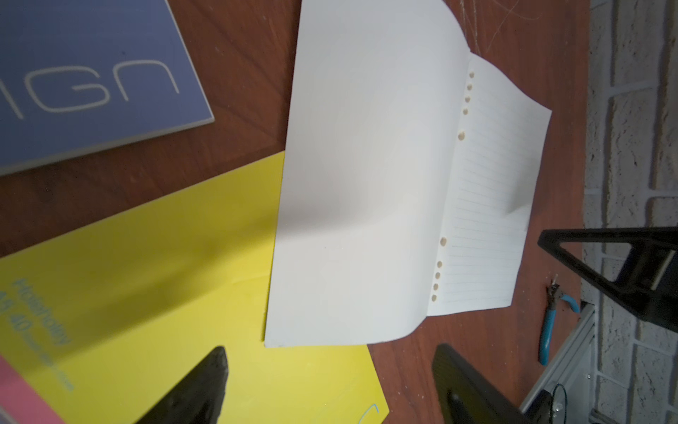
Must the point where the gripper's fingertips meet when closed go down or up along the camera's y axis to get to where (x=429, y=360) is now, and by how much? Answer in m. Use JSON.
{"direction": "down", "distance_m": 0.078}

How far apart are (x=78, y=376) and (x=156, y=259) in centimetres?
5.3

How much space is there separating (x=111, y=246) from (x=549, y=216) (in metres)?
0.448

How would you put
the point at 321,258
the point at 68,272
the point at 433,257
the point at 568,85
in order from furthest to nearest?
1. the point at 568,85
2. the point at 433,257
3. the point at 321,258
4. the point at 68,272

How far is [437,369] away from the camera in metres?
0.091

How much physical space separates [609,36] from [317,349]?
553 millimetres

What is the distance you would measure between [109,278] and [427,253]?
8.01 inches

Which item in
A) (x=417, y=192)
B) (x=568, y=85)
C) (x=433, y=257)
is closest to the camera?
(x=417, y=192)

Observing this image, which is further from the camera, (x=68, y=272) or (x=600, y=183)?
(x=600, y=183)

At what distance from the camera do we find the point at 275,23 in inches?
4.99

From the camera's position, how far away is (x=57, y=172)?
0.093m

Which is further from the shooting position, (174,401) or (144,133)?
(144,133)

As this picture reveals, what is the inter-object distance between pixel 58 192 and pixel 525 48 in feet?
1.239

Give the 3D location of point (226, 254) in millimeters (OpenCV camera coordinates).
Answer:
(-57, 19, 124)

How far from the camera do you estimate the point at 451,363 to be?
0.080 m

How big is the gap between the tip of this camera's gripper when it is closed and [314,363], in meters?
0.078

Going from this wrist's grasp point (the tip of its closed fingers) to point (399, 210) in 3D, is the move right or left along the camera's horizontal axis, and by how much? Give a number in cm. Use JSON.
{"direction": "right", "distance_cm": 4.9}

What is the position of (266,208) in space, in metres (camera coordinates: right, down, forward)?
(-0.038, -0.003, 0.131)

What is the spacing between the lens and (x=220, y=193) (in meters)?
0.119

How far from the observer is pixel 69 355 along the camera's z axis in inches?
3.89

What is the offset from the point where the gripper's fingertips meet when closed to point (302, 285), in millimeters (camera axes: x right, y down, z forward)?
(-20, -9, 53)

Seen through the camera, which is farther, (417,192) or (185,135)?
(417,192)

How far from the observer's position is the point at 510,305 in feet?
0.967

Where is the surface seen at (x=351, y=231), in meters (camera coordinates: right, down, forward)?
(0.011, 0.010, 0.161)

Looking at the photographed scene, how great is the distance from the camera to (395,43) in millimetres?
158

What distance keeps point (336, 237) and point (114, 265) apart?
0.111 metres

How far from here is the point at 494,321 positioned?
0.279m
